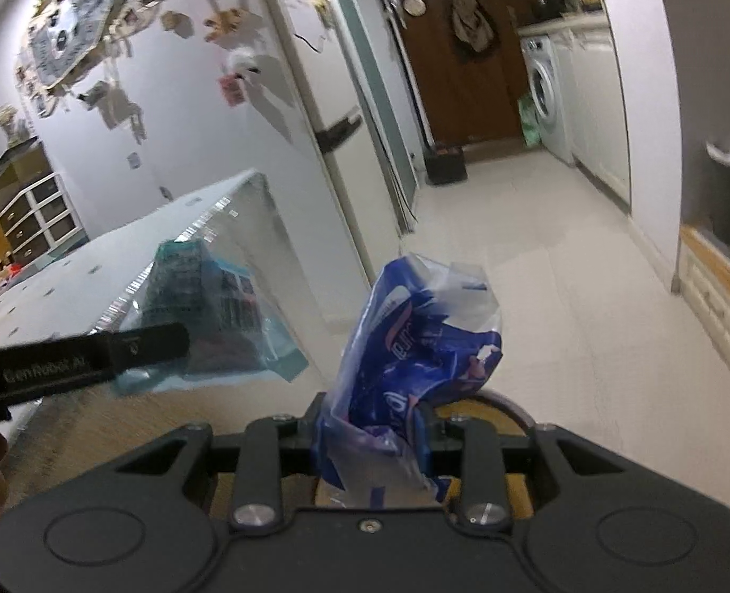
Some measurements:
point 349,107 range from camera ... 1.34 m.
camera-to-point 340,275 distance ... 1.33 m.
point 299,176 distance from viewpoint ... 1.15 m.
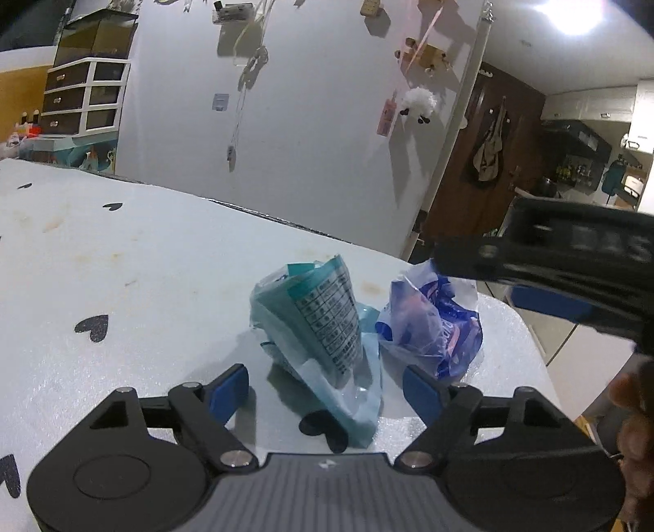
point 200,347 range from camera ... 0.18 m.
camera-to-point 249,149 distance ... 0.82 m.
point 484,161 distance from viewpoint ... 2.36 m.
